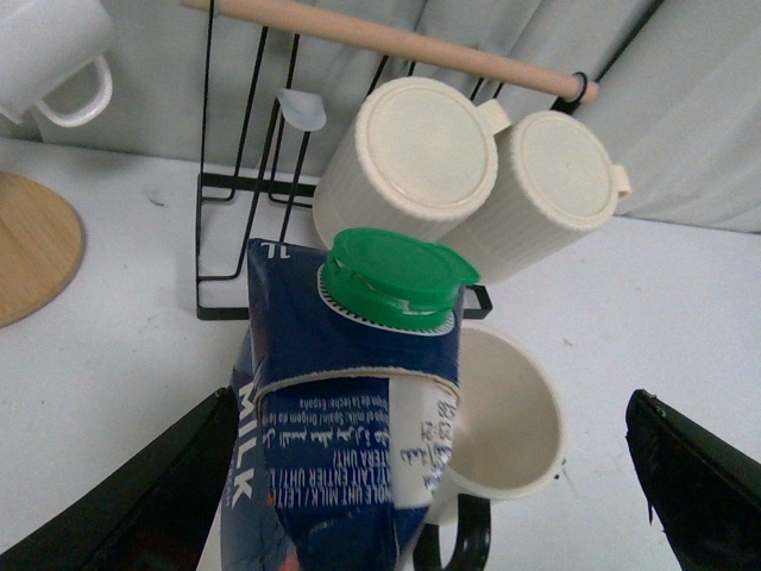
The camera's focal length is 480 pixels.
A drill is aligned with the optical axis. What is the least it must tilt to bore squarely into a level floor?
42°

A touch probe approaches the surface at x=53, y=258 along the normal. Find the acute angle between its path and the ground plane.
88°

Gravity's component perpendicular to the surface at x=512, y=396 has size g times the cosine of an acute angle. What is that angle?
83°

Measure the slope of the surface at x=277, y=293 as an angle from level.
41°

